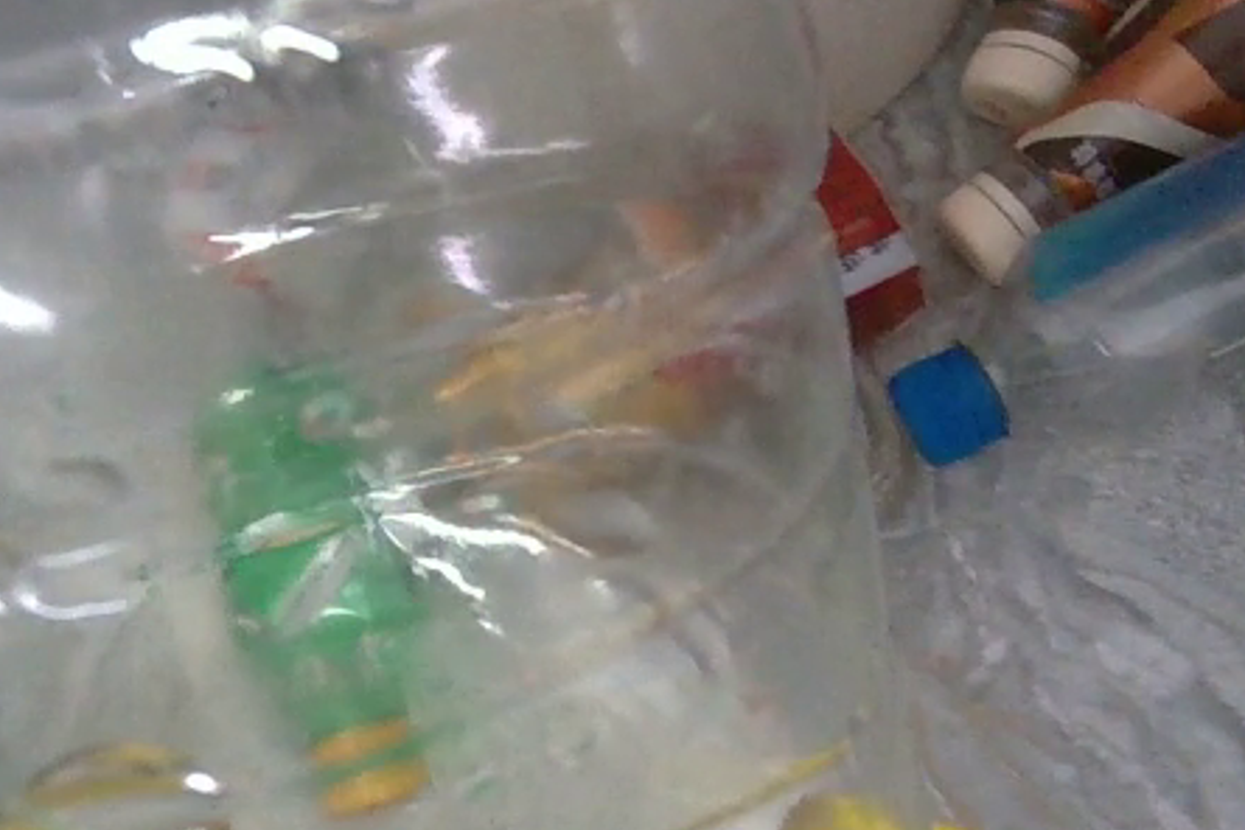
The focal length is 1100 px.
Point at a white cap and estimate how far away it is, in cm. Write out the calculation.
Position in the image: (1022, 74)
Opposite edges: (971, 63), (1067, 95)
Size in the image = √((1067 - 971)² + (95 - 63)²) = 101 px
Physical size ≈ 3.0 cm
Distance from the camera = focal length · physical size / size in the image = 1100 · 3.0 / 101 = 32.7 cm
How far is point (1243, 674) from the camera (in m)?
0.287
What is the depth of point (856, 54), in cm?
34.0
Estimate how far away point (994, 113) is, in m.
0.344
